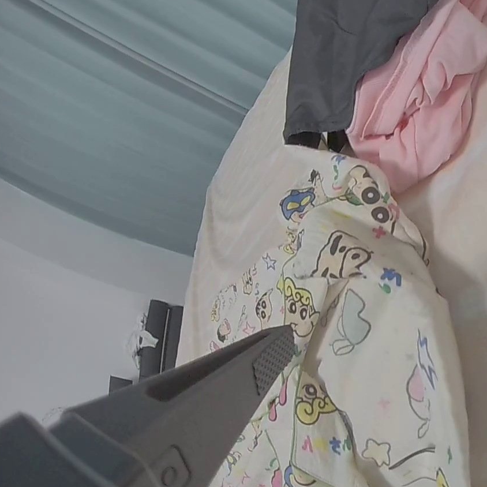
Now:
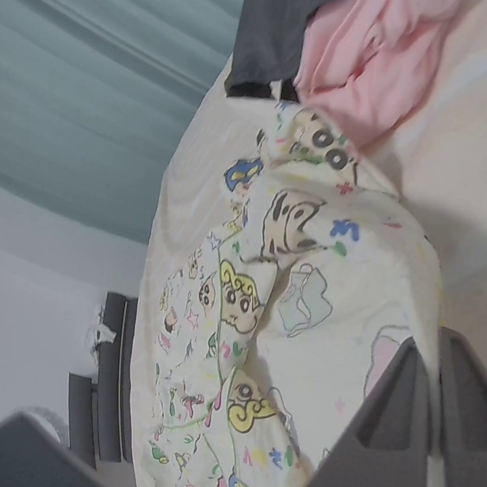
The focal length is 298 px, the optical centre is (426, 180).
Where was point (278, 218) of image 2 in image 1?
[335, 254]
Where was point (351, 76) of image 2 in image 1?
[397, 128]
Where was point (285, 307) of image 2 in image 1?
[345, 325]
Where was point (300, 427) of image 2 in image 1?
[353, 423]
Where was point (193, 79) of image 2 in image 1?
[231, 99]
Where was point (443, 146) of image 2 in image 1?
[478, 194]
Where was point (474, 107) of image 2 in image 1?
out of view
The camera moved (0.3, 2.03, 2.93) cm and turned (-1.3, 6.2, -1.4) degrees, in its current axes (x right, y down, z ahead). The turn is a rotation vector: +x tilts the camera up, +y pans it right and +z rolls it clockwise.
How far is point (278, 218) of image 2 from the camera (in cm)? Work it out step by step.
Same point in image 1: (335, 254)
Lens distortion: too large to triangulate
Estimated depth ≈ 13.4 cm
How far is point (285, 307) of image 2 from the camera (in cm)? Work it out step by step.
Same point in image 1: (345, 325)
Lens distortion: too large to triangulate
Estimated depth ≈ 15.7 cm
